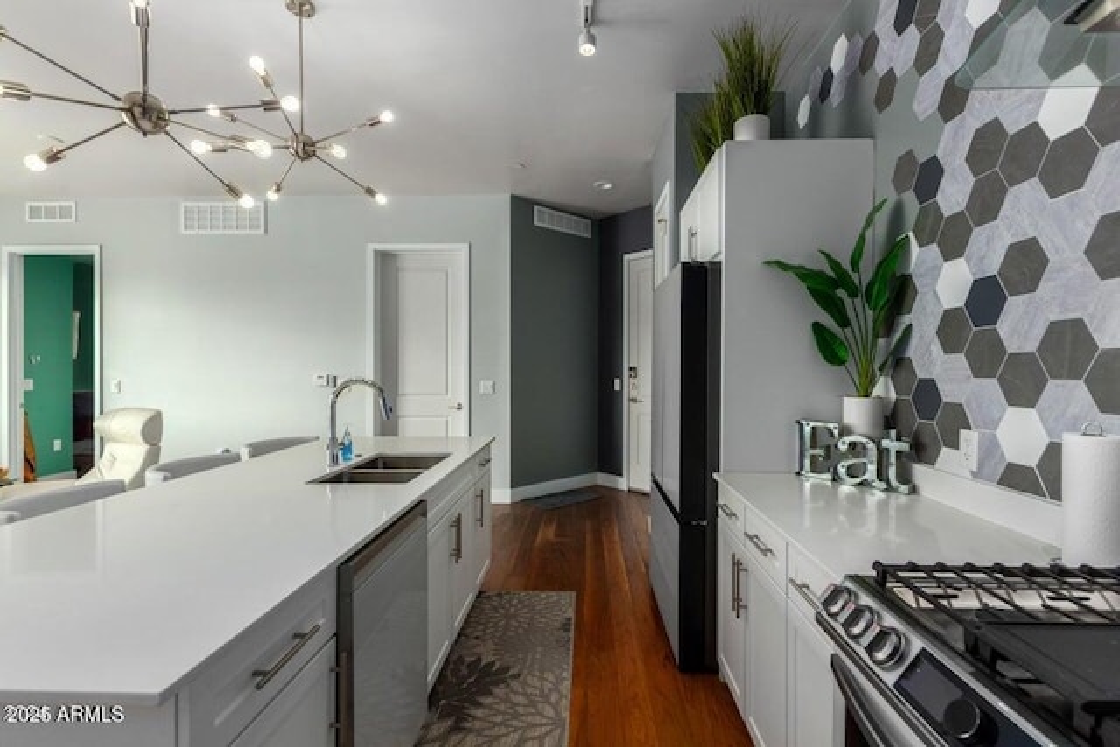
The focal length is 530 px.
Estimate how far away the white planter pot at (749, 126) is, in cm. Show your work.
Endpoints: (732, 127), (770, 127)
Physical size ≈ 15.3 cm
Apparent size = 770 − 732 = 38 px
Distance from the camera = focal length × physical size ÷ apparent size = 530 × 15.3 ÷ 38 = 213.4 cm
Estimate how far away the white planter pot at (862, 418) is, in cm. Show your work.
Endpoints: (872, 396), (872, 440)
Physical size ≈ 15.8 cm
Apparent size = 440 − 396 = 44 px
Distance from the camera = focal length × physical size ÷ apparent size = 530 × 15.8 ÷ 44 = 190.3 cm
